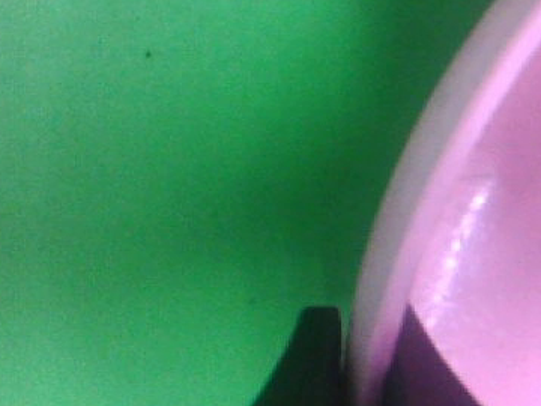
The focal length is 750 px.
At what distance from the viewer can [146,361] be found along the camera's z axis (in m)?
0.152

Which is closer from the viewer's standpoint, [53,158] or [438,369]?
[438,369]

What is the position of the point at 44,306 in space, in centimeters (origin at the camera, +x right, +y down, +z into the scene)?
(-4.2, 1.9, 14.6)

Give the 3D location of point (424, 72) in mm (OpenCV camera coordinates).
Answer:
(29, -24, 136)

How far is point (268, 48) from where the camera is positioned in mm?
132

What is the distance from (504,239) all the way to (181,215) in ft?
0.193

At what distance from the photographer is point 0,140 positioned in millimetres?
135

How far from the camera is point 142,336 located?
150mm

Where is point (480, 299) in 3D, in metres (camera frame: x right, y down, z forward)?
(0.034, 0.016, 0.121)

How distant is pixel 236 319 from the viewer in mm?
150

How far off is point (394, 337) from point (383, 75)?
5.4 centimetres

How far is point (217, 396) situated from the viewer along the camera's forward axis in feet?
0.510

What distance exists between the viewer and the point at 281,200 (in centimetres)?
14.3

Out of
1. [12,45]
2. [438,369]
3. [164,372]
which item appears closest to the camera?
[438,369]

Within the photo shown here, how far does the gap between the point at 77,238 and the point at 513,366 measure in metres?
0.081

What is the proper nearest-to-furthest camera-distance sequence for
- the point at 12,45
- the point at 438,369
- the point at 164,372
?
the point at 438,369 < the point at 12,45 < the point at 164,372

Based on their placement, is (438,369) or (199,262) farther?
(199,262)

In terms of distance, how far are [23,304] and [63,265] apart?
0.035 ft

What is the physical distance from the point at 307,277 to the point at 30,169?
5.5cm

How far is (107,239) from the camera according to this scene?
0.468ft

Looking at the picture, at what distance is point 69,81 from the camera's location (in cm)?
13.2
